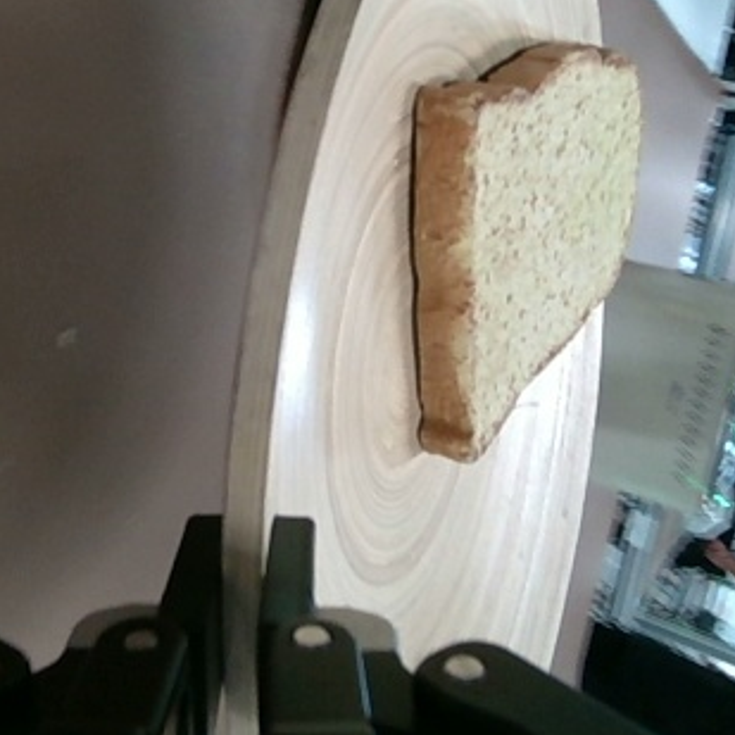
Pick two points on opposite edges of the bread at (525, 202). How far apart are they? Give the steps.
Real size ~ 10.1 cm
Edge pixels: (525, 48), (525, 388)
Size in pixels = 388 - 48 = 340 px
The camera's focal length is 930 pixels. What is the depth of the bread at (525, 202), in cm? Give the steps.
Distance = focal length * real size / size in pixels = 930 * 10.1 / 340 = 27.6 cm
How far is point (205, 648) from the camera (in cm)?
13.2
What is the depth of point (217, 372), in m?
0.425
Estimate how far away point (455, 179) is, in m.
0.226
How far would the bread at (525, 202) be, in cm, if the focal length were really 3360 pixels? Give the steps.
Distance = focal length * real size / size in pixels = 3360 * 10.1 / 340 = 99.8 cm
